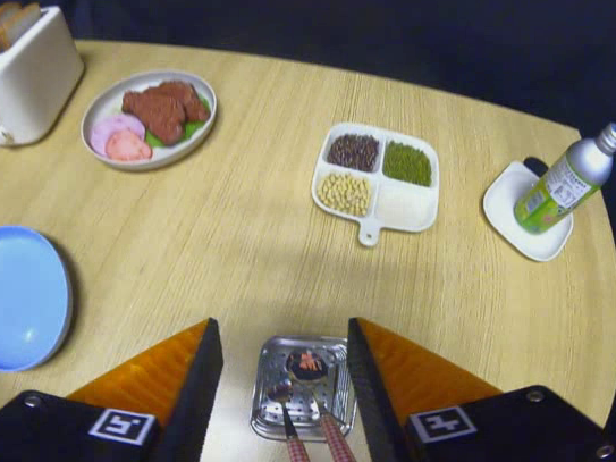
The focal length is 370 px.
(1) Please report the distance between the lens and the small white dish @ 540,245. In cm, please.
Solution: 37.6 cm
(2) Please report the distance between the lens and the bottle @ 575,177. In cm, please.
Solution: 29.6 cm
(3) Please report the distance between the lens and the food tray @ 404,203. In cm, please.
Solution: 40.7 cm
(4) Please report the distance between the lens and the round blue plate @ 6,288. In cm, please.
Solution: 33.4 cm
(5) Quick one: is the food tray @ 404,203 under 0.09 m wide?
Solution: nope
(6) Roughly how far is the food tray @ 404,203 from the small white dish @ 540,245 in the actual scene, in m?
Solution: 0.194 m
